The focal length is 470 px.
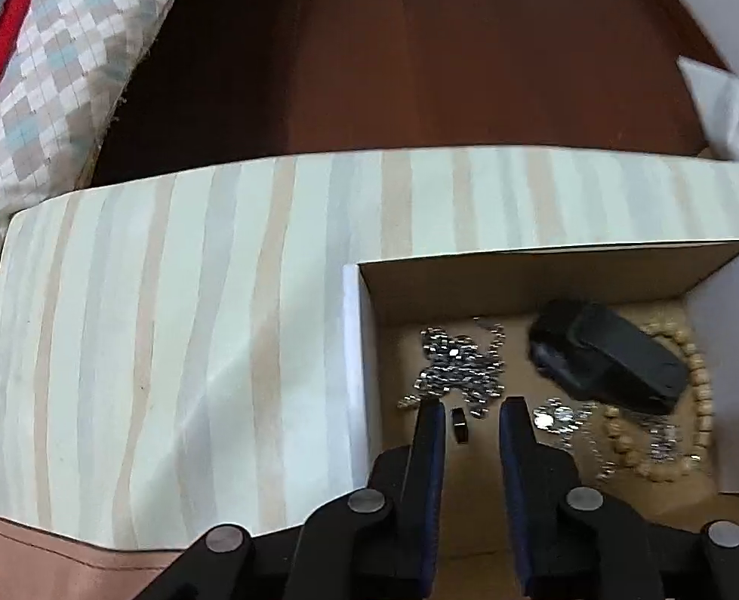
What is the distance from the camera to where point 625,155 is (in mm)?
249

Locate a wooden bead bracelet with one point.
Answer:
[702, 392]

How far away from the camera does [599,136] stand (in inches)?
30.46

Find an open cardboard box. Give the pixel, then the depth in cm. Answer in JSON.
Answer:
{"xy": [523, 261], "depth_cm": 16.2}

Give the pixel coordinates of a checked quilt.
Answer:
(85, 65)

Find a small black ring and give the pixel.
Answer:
[460, 425]

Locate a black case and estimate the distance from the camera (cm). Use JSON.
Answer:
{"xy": [606, 355], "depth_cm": 16.1}

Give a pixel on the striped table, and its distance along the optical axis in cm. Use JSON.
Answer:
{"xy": [176, 336], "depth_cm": 23.2}

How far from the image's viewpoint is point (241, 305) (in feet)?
0.753

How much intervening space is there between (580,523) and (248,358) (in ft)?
0.585

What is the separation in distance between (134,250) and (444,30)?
0.903 m

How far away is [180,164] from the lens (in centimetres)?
81.9

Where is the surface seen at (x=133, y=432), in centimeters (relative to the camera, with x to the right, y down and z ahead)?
(-12.7, 6.8, 21.5)

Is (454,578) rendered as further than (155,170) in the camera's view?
No

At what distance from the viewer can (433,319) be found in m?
0.216

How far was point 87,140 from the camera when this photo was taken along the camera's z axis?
33.8cm

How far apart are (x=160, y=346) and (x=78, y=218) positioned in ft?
0.395

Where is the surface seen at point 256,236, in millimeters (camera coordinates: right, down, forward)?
(-62, -34, 246)

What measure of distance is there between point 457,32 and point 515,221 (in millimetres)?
859

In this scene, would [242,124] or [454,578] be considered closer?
[454,578]

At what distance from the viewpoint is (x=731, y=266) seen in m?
0.167

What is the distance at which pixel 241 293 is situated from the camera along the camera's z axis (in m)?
0.232

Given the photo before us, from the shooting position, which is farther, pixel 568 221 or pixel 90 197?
pixel 90 197
